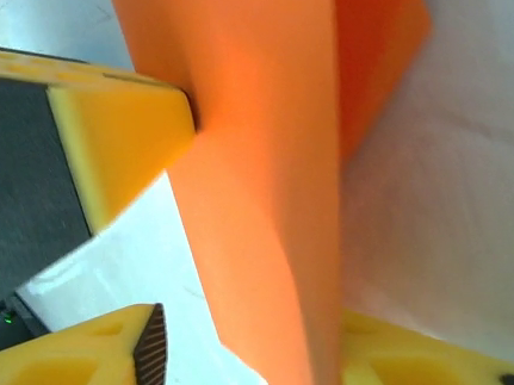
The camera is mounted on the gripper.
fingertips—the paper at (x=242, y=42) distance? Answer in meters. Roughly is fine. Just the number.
0.06
